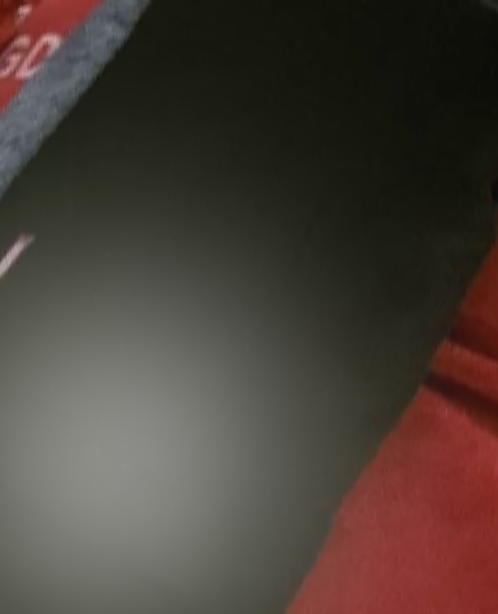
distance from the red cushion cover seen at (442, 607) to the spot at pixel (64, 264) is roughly 15.8 centimeters
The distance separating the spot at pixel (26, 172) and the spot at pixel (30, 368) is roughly 8.4 centimeters.
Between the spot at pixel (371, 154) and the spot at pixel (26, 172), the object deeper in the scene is the spot at pixel (26, 172).
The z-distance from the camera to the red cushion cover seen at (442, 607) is 12.4 centimeters.
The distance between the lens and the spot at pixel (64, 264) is 17.3 centimeters.
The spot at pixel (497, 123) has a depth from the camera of 15.9 centimeters.
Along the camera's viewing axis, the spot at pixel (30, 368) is 15.7 centimeters out.
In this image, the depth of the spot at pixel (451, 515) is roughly 13.7 centimeters.
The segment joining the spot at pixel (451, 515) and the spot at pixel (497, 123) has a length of 12.8 centimeters.
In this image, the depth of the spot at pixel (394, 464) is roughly 14.7 centimeters.
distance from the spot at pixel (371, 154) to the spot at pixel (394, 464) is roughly 9.7 centimeters
